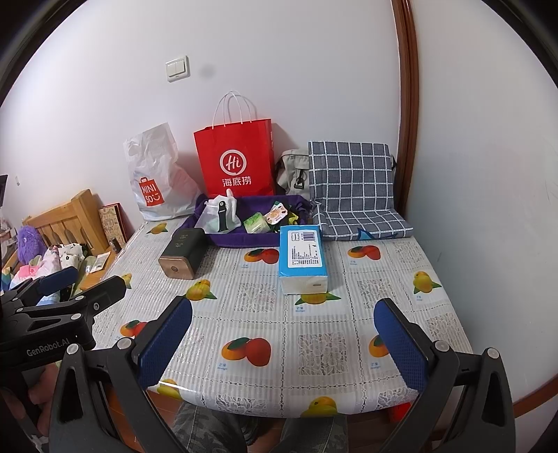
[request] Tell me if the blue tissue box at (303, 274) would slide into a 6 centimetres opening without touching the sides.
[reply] Nope
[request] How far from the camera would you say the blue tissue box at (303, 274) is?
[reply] Roughly 38.0 centimetres.
